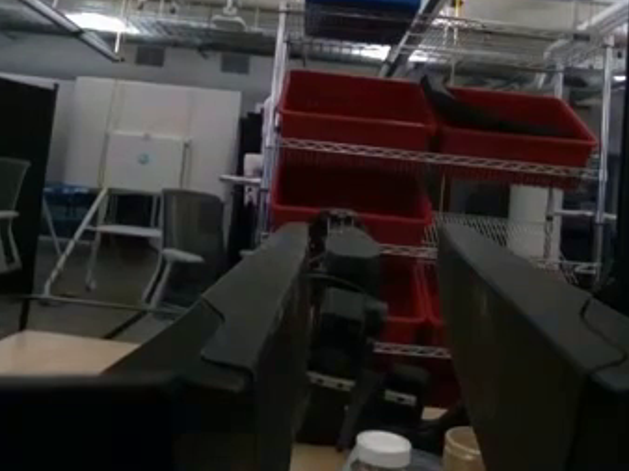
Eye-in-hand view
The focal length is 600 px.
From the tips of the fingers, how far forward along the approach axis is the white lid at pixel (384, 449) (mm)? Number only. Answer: 271
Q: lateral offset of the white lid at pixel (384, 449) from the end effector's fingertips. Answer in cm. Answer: 4 to the right
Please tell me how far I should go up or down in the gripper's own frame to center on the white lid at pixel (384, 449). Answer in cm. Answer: 33 down
